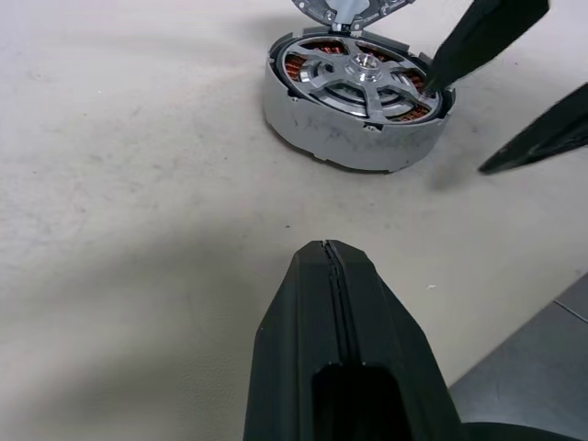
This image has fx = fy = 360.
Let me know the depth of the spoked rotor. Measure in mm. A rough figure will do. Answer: ~160 mm
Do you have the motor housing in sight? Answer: Yes
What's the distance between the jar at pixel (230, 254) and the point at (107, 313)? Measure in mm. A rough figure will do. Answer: I can't see the jar here.
